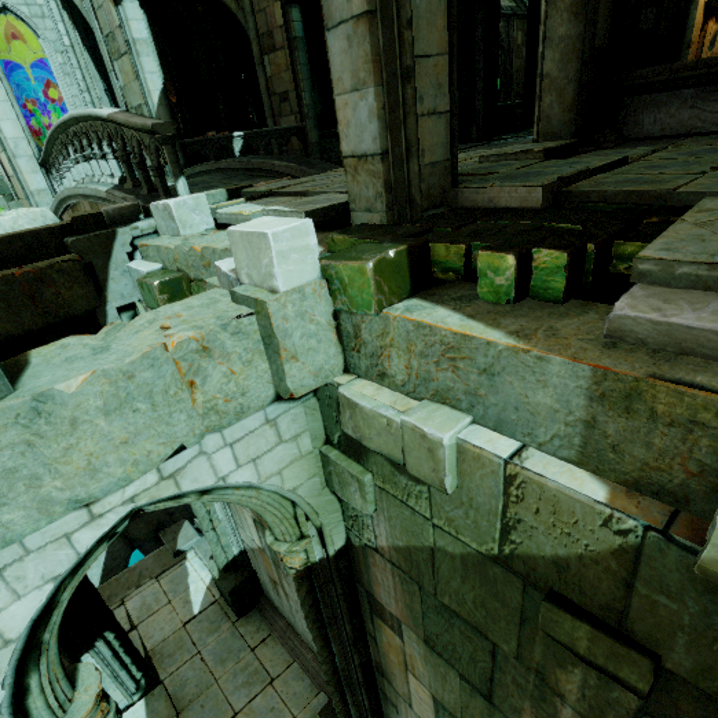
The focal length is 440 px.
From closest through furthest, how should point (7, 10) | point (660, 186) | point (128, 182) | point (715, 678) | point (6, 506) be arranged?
point (715, 678), point (6, 506), point (660, 186), point (128, 182), point (7, 10)

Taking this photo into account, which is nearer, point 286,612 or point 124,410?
point 124,410

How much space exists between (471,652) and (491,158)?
16.9ft

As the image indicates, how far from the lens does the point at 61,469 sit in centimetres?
245

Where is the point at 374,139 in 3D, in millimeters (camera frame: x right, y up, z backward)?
(125, 1778, -3739)

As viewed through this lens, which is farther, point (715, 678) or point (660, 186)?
point (660, 186)

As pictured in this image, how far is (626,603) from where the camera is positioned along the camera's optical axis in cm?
216

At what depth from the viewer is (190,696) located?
782 centimetres

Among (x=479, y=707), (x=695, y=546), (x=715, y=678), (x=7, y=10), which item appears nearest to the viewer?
(x=695, y=546)

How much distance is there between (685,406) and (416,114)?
9.64 feet

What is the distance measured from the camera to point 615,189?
336 cm

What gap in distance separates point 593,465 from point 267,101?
68.2 ft

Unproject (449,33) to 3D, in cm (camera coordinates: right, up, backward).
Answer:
(71, 256, -369)

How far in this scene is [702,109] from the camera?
5.23m

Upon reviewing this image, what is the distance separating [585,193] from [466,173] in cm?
160

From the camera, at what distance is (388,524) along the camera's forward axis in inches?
147

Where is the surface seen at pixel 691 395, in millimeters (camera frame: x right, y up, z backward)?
(1309, -150, -1752)

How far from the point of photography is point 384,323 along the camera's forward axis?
297 cm

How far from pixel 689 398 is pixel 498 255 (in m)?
1.21

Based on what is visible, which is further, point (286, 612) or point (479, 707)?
point (286, 612)

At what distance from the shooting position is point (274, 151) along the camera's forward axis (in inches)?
788

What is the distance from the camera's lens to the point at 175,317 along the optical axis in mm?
3148

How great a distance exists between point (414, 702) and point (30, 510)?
194 inches
